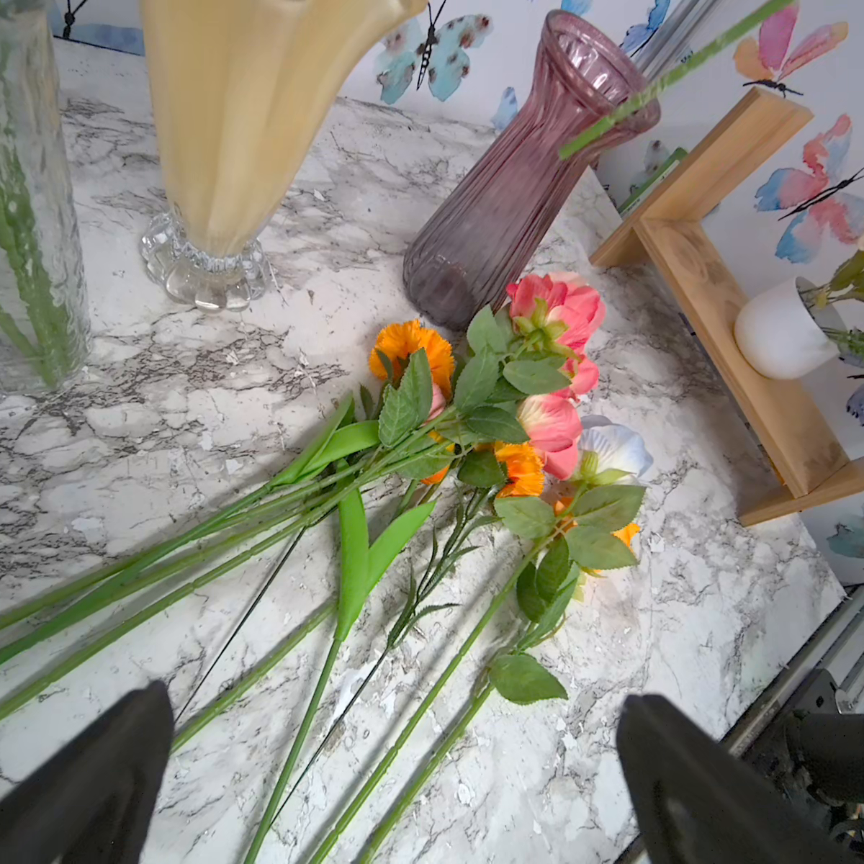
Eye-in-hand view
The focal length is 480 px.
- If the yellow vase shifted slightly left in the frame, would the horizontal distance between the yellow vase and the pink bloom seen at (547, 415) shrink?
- no
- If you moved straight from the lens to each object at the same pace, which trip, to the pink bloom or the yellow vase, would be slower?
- the pink bloom
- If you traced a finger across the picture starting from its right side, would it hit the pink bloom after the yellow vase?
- no
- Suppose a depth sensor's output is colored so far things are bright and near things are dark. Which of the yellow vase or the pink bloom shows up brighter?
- the pink bloom
